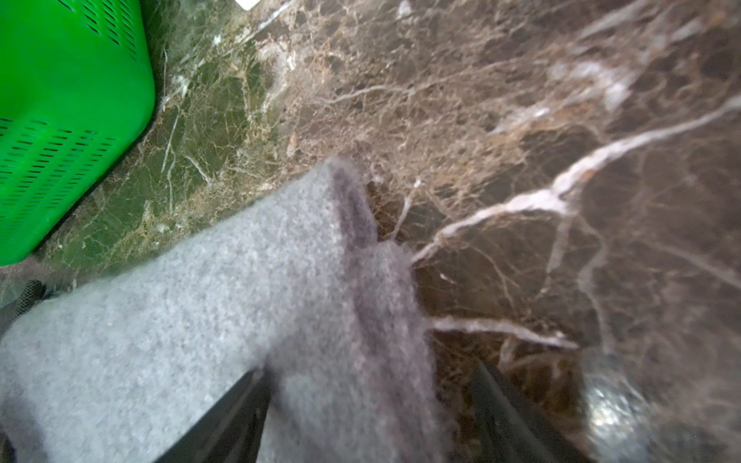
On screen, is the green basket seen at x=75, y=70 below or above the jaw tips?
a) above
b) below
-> a)
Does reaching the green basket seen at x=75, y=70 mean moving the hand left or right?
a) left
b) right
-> a)
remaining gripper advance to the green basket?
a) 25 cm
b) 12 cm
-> b)
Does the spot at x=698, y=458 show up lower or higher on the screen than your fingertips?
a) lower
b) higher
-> a)
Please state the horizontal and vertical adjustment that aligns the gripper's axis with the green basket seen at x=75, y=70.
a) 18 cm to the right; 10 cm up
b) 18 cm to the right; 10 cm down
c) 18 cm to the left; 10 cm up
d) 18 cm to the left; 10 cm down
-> c)
